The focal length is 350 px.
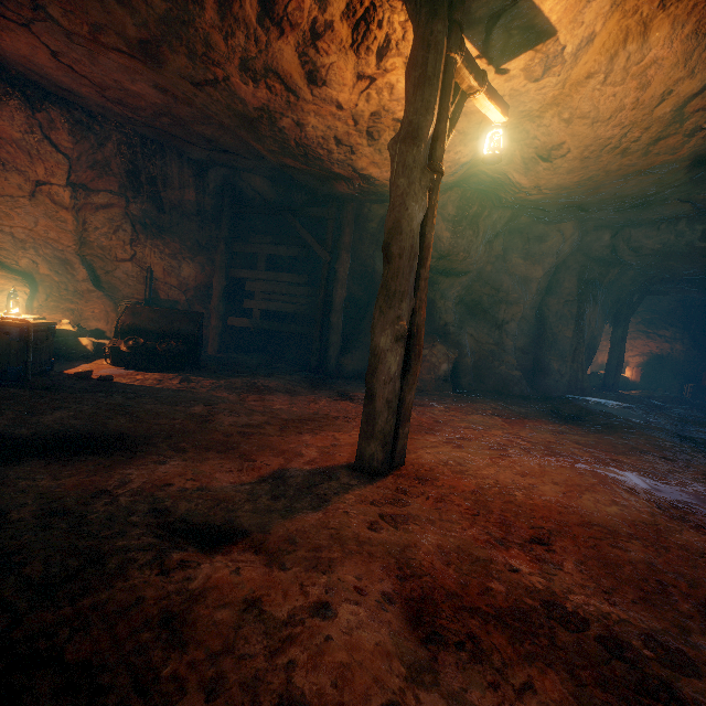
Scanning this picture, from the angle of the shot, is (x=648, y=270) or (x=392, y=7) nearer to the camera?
(x=392, y=7)

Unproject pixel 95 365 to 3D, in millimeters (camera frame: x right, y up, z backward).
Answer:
(-4994, -246, -6844)

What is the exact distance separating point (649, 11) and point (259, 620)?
6835mm

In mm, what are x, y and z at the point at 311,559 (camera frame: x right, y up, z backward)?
(-229, -1143, -1950)

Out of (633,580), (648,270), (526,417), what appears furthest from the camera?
(648,270)

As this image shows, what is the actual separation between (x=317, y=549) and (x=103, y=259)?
10.7 metres

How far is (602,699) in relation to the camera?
140 cm

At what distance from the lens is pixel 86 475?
2.66 metres

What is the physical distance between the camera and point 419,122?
309 cm

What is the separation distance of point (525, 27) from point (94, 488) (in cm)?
629

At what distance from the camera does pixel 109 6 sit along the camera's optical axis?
3.87 metres

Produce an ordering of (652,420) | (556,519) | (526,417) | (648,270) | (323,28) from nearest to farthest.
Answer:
(556,519), (323,28), (526,417), (652,420), (648,270)

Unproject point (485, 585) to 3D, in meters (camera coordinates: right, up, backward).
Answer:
(0.74, -1.29, -1.96)

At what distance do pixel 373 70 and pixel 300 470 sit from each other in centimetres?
507

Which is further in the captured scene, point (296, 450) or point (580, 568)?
point (296, 450)

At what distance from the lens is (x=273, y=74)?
461 centimetres

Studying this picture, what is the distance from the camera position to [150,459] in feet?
10.2

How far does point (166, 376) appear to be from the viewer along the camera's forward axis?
21.4 ft

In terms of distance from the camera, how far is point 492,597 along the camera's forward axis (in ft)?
6.21

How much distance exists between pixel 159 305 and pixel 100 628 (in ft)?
34.4

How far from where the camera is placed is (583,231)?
35.6ft

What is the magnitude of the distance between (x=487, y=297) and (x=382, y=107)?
6744mm
